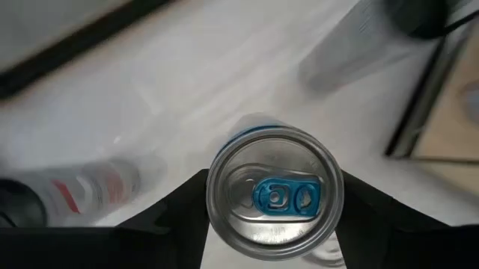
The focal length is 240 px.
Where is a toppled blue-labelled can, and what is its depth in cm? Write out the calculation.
Position in the image: (275, 187)
Edge pixels: (213, 162), (336, 223)
Span in the image = sqrt((336 - 213)**2 + (223 - 162)**2) = 137 px
Physical span ~ 4.8 cm
Depth = focal length * physical span / span in the image = 240 * 4.8 / 137 = 8.4 cm
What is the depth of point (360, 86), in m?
0.32
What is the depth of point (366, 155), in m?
0.32
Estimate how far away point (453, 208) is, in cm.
32.5
